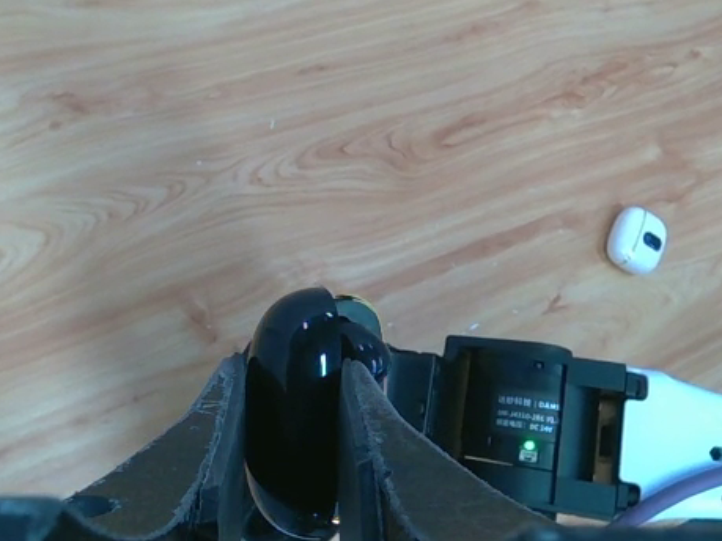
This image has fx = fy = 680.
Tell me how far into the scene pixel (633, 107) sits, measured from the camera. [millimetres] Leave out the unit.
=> 632
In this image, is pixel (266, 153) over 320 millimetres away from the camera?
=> Yes
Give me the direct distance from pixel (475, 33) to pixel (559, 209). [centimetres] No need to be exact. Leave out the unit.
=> 17
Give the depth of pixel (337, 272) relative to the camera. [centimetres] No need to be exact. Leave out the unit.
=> 51
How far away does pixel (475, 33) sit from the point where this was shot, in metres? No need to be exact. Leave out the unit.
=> 0.59
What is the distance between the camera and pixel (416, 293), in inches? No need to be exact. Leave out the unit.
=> 21
